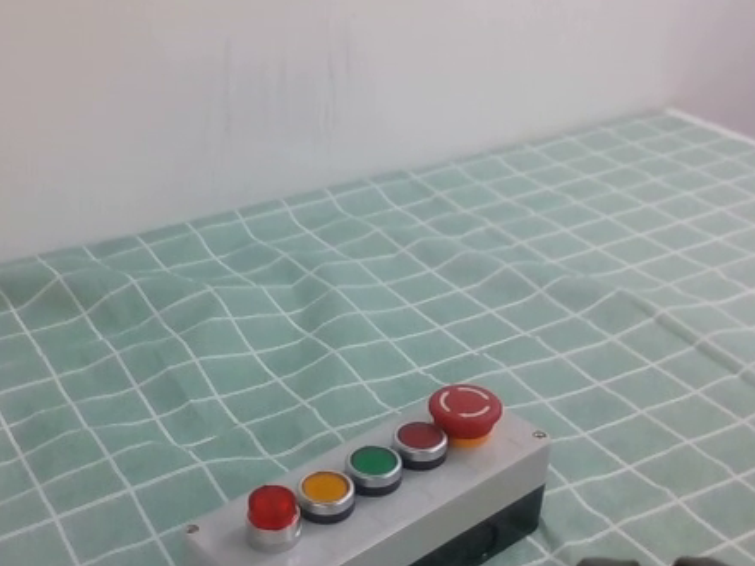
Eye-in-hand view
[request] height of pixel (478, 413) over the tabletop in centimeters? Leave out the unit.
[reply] 8.2
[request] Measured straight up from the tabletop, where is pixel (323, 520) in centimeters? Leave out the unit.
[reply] 6.8
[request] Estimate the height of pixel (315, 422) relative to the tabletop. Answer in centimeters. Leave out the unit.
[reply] 0.0
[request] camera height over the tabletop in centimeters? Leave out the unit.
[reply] 41.8
